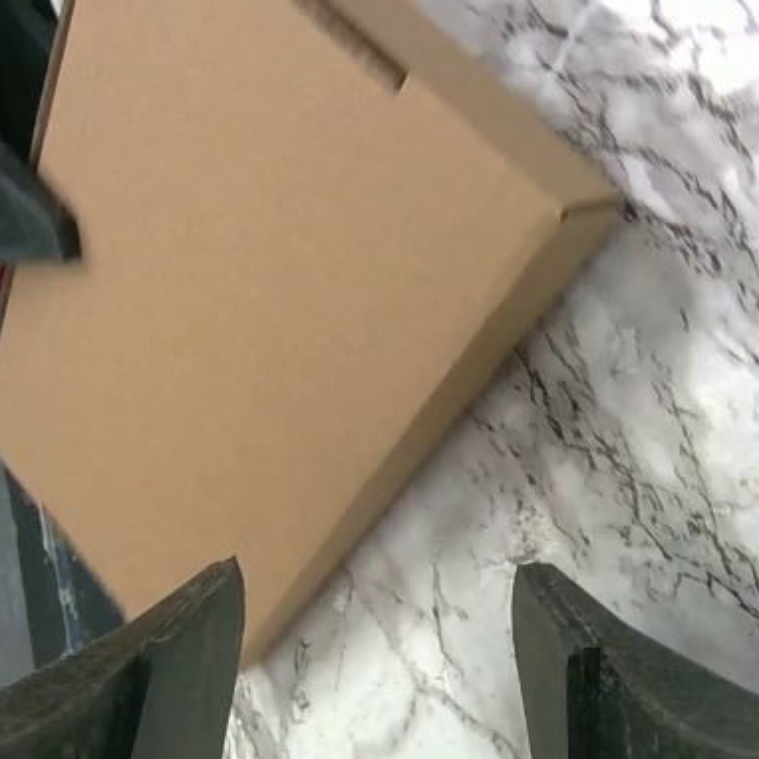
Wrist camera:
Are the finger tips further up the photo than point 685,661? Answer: Yes.
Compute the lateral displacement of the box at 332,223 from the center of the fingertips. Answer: Maybe 1.0 centimeters to the left.
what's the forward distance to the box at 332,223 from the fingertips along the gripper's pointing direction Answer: Approximately 7.1 centimeters.
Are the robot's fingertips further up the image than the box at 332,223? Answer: No.
